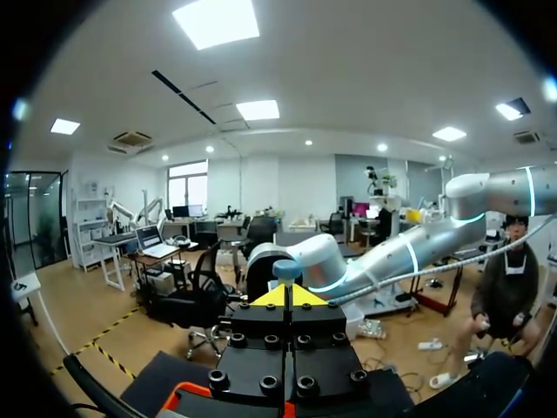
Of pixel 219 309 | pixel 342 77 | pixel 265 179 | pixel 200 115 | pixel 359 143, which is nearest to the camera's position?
pixel 219 309

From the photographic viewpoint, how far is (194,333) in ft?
4.23

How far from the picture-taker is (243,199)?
490.8 cm

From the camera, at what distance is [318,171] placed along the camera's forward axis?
4.90 m

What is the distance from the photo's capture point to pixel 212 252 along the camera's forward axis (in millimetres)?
1145

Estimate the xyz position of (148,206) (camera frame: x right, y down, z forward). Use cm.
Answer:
(-225.4, -18.0, 236.8)

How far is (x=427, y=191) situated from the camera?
4.72 metres

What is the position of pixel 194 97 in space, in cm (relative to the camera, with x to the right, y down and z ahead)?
(-123.2, -159.7, 182.6)

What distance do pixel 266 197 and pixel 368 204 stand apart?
2.84 meters

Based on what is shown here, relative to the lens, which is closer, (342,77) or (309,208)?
(342,77)

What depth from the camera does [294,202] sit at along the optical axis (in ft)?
16.23

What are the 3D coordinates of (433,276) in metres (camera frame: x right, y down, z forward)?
(2.487, 0.998, 2.306)

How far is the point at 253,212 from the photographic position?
16.175 feet

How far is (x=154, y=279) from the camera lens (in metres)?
1.79

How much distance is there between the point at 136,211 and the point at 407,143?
280.24 inches

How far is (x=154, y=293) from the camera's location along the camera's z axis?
5.835 ft

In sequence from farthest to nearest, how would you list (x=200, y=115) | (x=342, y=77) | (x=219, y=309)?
(x=200, y=115) > (x=342, y=77) > (x=219, y=309)

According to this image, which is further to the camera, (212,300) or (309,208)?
(309,208)

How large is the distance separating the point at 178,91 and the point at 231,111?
3.292ft

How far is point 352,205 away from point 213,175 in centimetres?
398.3

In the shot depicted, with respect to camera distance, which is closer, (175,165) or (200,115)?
(200,115)

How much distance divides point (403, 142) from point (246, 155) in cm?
403.4

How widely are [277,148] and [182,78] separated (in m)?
3.17
